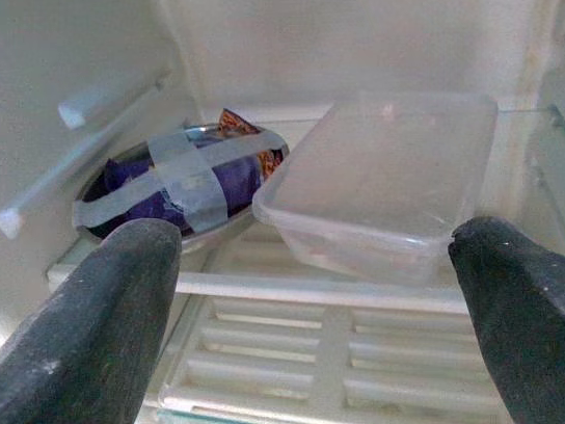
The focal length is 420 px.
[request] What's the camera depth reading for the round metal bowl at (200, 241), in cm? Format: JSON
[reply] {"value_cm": 24.8}
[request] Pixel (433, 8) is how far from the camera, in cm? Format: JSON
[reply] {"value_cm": 35.6}
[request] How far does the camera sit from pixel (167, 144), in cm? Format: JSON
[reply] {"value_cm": 33.7}
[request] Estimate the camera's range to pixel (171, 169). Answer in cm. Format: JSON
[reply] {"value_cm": 29.5}
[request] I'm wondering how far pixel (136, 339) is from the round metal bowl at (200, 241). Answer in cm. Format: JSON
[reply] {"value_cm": 17.6}
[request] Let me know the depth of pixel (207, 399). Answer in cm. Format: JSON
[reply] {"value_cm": 35.6}
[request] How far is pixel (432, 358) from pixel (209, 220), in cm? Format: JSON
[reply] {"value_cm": 21.3}
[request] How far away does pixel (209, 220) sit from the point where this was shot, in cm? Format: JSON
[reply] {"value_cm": 26.9}
